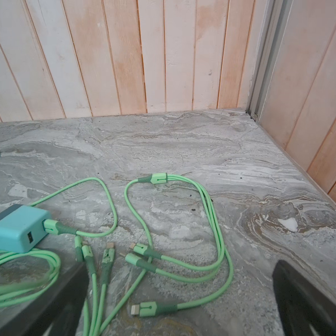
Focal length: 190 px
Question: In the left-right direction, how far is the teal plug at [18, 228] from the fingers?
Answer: 6.0 in to the left.

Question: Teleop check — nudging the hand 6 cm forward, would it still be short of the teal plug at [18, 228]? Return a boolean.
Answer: True

